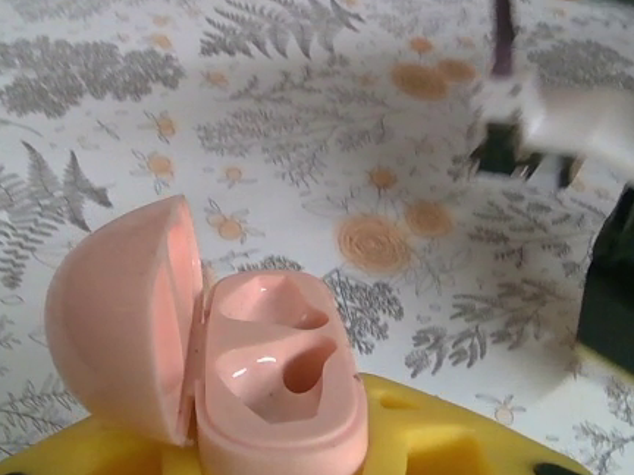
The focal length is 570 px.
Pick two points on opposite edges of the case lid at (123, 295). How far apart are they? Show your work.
True span ≈ 2.8 cm
Edges: (110, 419), (133, 210)
Span in the image = sqrt((133 - 110)^2 + (419 - 210)^2) = 210 px
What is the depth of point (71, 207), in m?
0.297
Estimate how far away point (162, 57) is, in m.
0.402
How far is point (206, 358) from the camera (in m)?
0.072
